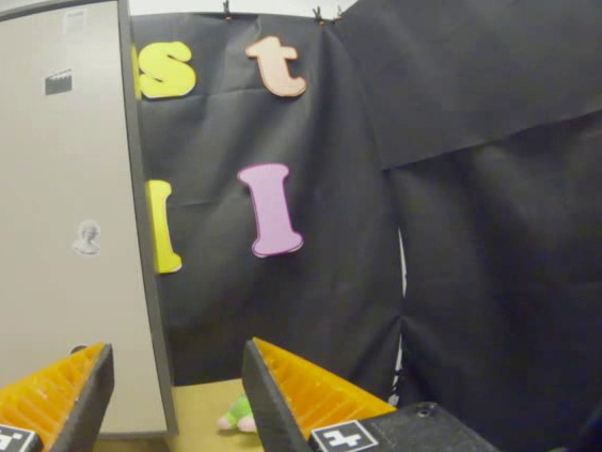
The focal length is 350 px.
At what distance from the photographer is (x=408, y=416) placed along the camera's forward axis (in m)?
0.089

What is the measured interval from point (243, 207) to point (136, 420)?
720 millimetres

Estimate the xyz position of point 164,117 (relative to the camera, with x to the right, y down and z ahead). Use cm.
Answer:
(-38.9, -37.5, 91.8)

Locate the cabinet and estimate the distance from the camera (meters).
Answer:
(41, 227), 0.333 meters

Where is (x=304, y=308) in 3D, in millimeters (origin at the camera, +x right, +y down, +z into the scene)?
(23, 285, 1045)

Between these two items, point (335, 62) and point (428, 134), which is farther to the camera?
point (335, 62)

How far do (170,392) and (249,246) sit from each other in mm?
616

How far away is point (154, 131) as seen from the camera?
35.66 inches

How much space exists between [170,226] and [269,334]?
48.4cm

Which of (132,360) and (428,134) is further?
(428,134)

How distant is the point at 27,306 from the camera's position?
1.067 ft

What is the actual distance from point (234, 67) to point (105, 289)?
3.105 feet

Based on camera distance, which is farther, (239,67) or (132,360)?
(239,67)

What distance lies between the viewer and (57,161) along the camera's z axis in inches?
13.48

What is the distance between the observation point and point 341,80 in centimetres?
111.7

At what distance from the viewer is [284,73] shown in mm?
1061

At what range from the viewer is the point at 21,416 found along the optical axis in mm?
64

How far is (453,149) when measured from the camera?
2.870 feet
